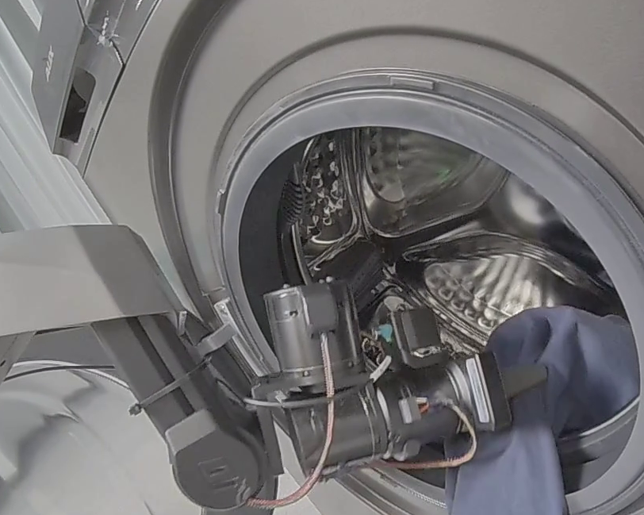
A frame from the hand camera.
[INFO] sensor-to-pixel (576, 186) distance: 14 cm
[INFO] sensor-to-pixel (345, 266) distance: 57 cm
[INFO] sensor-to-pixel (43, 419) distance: 33 cm
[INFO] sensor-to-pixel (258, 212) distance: 30 cm
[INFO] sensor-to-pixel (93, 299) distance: 22 cm
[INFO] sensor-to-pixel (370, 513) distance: 40 cm
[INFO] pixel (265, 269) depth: 35 cm
